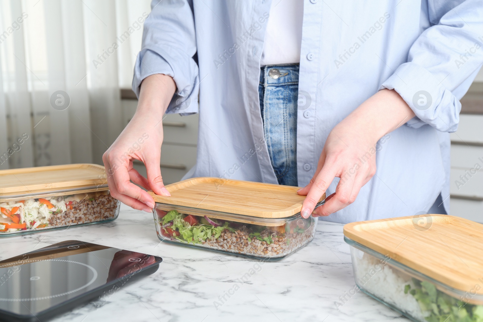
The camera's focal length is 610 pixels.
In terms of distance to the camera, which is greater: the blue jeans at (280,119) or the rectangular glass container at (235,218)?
the blue jeans
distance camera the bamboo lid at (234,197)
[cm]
76.7 cm
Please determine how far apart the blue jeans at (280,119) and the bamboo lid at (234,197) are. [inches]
8.5 in
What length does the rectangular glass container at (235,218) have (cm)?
19.2 cm
